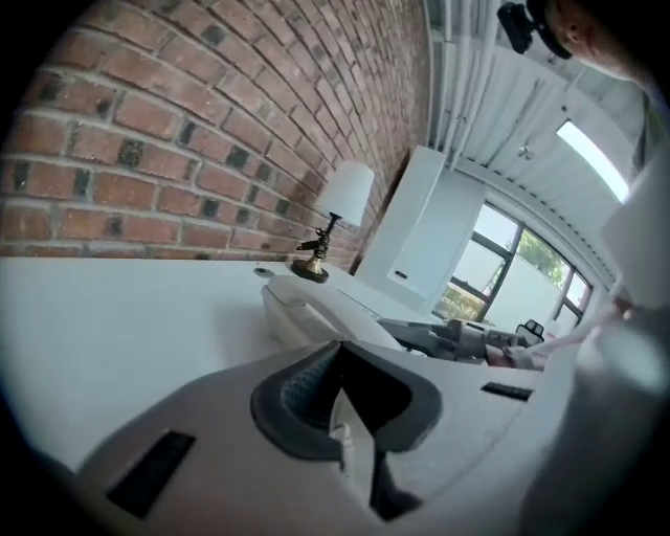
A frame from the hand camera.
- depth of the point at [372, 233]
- It's roughly 1.400 m from the lens.
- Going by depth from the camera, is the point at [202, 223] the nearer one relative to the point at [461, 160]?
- yep
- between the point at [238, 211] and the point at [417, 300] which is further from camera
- The point at [417, 300] is more distant.
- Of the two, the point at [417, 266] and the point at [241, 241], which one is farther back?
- The point at [417, 266] is the more distant one.
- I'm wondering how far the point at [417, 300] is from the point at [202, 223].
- 1.269 m or so.
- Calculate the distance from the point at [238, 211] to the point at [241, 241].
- The distance is about 0.078 m.
